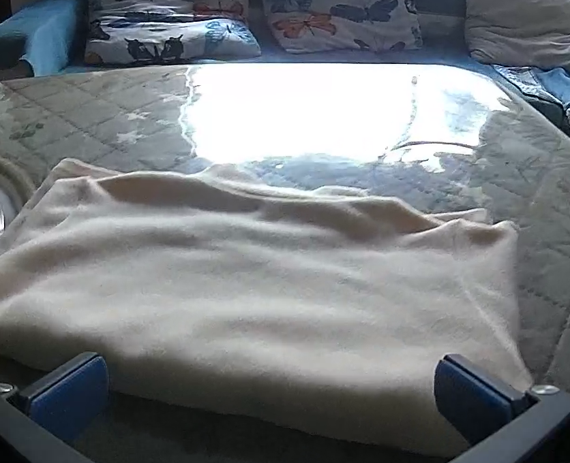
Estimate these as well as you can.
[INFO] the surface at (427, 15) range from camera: 193.2 centimeters
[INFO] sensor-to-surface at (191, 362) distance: 18.1 centimeters
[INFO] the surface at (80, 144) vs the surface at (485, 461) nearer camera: The surface at (485, 461)
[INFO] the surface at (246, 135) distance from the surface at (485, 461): 36.0 centimeters
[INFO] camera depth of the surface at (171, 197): 28.5 centimeters
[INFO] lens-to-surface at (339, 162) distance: 36.8 centimeters
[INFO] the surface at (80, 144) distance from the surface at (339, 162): 20.5 centimeters
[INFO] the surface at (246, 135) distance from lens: 40.1 centimeters
